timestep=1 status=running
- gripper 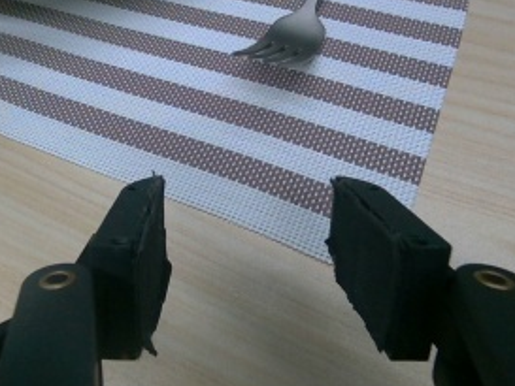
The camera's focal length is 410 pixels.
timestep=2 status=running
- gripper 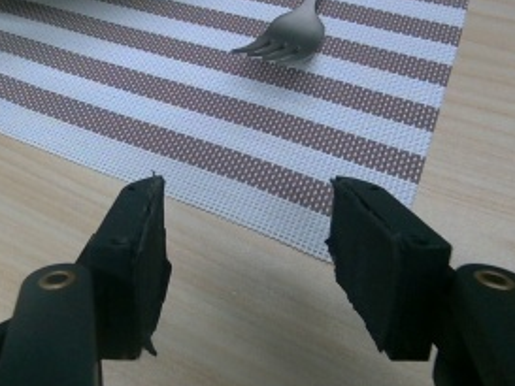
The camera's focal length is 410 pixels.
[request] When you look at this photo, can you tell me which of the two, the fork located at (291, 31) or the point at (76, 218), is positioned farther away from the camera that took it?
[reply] The more distant is the fork located at (291, 31).
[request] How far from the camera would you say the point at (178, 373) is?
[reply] It's roughly 11.6 cm from the lens.
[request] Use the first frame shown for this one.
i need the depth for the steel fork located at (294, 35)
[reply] 17.1 cm, roughly.
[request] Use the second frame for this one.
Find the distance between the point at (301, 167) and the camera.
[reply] 14.7 cm from the camera.
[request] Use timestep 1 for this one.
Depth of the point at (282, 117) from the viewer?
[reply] Maybe 15.7 cm.
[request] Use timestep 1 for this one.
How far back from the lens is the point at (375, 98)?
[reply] Estimated at 16.1 cm.
